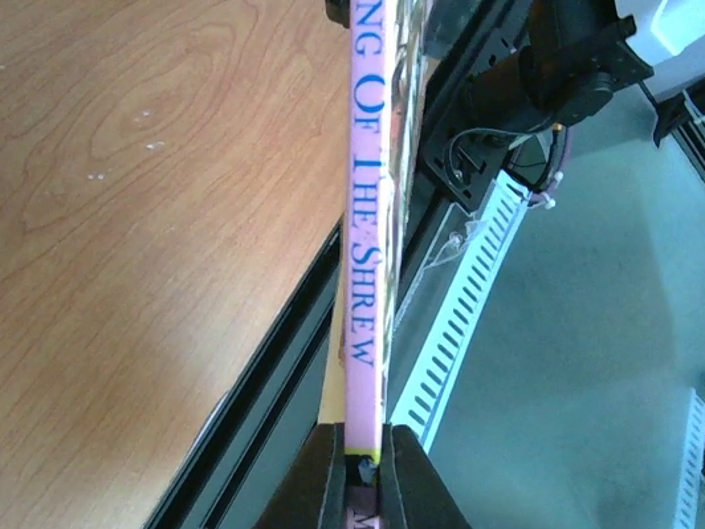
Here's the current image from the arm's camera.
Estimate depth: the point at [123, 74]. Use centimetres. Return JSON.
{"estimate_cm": 29.1}

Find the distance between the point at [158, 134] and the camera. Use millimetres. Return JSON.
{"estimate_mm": 296}

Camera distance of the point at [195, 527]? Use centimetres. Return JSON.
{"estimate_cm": 26.4}

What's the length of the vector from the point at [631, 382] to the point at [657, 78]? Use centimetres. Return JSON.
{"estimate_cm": 42.5}

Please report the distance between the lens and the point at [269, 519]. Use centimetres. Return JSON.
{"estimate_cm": 6.1}

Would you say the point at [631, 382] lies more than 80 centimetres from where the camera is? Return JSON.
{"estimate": false}

